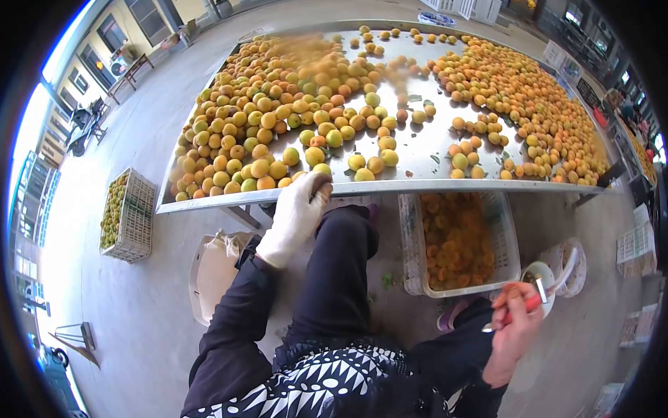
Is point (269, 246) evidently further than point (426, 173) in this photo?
No

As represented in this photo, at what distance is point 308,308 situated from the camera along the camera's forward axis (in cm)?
41.5

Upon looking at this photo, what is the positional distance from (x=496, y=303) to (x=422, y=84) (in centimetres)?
71.9

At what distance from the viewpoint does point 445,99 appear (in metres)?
0.621

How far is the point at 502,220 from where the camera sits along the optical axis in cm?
57.8

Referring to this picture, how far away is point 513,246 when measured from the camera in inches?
20.18

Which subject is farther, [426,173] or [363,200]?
[363,200]

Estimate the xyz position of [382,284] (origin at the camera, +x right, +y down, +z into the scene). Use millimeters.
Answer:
(186, 285, 779)

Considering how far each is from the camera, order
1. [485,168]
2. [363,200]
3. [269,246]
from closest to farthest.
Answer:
[269,246] → [485,168] → [363,200]

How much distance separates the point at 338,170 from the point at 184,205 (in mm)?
429

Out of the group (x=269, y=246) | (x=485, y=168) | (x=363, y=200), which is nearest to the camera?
(x=269, y=246)

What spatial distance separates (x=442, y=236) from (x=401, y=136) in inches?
14.23

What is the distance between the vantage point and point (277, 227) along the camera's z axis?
317 millimetres

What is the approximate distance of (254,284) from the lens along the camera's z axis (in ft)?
0.948

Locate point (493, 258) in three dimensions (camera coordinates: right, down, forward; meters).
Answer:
(0.569, 0.167, 0.611)

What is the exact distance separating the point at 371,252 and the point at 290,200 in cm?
25.5

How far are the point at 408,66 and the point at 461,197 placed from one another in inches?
21.28

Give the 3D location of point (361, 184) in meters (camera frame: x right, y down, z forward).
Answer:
(0.056, -0.049, 0.441)

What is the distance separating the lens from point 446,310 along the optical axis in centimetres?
68.3

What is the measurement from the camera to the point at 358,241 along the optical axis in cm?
42.1

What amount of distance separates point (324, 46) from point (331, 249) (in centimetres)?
84.4

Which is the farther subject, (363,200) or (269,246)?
(363,200)

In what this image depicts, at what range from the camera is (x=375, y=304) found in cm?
75.0
